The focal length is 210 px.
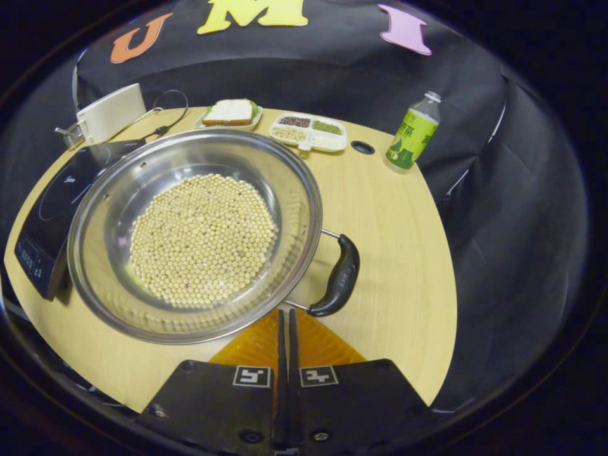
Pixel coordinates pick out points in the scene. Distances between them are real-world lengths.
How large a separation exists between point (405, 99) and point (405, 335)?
723mm

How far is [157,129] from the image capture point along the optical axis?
0.328 metres

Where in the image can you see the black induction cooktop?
[57,199]

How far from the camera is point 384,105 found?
1.710ft

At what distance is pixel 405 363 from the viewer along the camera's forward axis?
0.169 m

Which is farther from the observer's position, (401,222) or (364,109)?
(364,109)

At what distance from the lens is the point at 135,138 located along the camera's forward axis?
0.337 meters

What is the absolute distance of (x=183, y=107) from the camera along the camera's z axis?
1.645 feet

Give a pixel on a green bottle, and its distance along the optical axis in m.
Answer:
(411, 133), 0.298 m

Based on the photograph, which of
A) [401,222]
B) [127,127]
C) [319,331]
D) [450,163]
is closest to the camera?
[319,331]

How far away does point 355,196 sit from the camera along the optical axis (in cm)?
31.3

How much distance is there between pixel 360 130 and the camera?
47.7 centimetres

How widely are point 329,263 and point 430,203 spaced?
0.267m

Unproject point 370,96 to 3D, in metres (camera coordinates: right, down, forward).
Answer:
(0.227, -0.477, 0.503)

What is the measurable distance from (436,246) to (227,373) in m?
0.337

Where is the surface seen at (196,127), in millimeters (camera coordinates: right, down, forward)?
(-227, -254, 351)

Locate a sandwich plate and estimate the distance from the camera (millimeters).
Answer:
[228, 113], 366 millimeters

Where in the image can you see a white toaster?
(107, 114)

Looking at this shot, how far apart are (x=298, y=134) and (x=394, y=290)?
1.193ft

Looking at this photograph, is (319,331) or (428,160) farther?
(428,160)

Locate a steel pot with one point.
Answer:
[294, 190]

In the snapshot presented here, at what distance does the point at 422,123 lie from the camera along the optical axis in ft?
0.891
